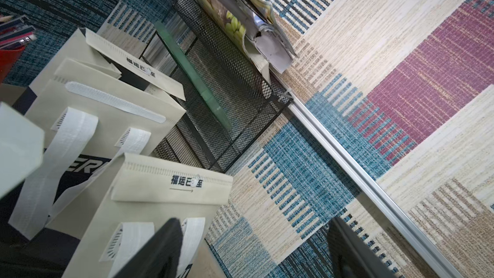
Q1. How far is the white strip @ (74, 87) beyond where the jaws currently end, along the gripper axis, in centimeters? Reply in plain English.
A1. In the pointing direction, the distance still to close between the jaws and the white strip @ (74, 87) is 10.2 centimeters.

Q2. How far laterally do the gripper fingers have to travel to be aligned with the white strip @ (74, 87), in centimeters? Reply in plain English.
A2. Lining my fingers up with the white strip @ (74, 87) takes a sideways move of 15.2 centimeters left.

